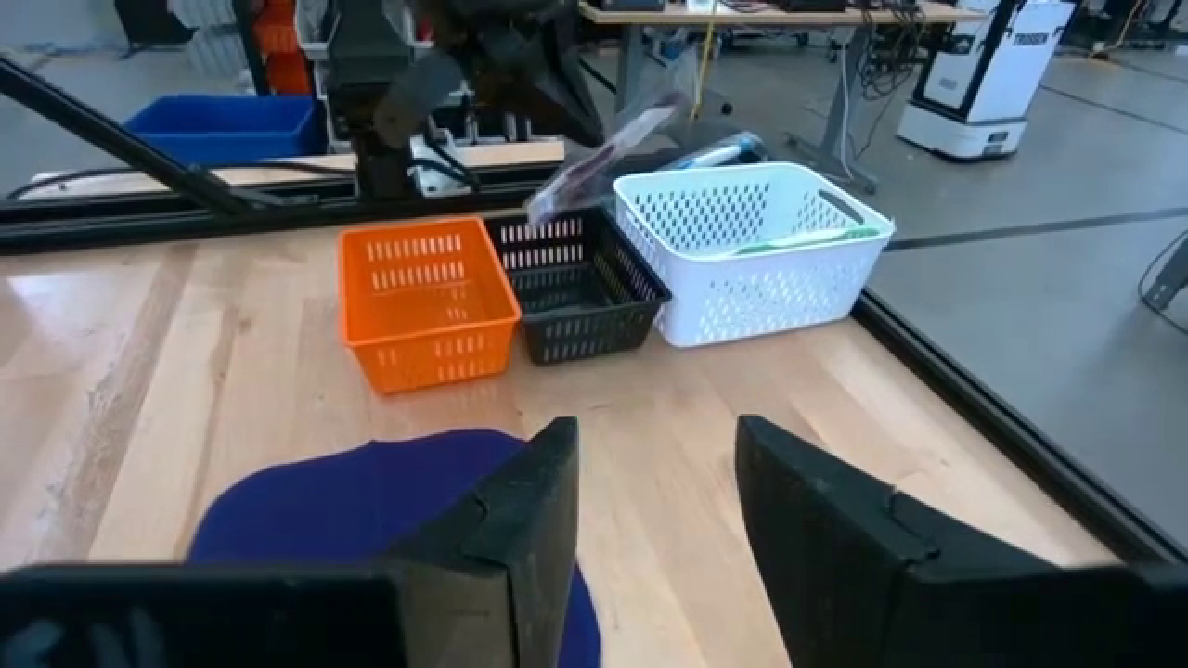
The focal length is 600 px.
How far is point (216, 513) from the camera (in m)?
0.325
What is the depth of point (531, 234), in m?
0.523
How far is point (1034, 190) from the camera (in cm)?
301.3
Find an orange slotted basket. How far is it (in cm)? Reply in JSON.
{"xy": [431, 307], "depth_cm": 49.1}
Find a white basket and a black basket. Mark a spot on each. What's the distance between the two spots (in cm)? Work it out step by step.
White basket: at (695, 214), depth ≈ 55.1 cm
Black basket: at (591, 294), depth ≈ 52.5 cm
Offset across the image ≈ 12.1 cm
Depth offset = 55.1 - 52.5 = 2.6 cm
Distance = sqrt(offset across the image^2 + depth offset^2) = sqrt(12.1^2 + 2.6^2) = 12.4 cm
